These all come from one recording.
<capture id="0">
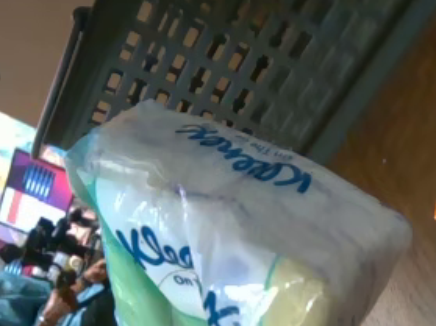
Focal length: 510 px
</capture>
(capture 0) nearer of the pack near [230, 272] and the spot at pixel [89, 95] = pack near [230, 272]
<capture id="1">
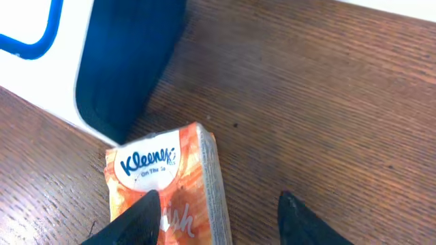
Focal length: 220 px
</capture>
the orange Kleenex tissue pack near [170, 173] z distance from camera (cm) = 9.7
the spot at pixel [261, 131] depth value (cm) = 12.3
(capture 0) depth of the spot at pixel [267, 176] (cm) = 8.7
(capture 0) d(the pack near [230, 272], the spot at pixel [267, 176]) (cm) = 1.9
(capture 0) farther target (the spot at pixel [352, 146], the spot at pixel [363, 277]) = spot at pixel [352, 146]
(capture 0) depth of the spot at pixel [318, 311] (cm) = 7.0
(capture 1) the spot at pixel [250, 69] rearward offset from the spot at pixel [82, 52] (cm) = 5.3
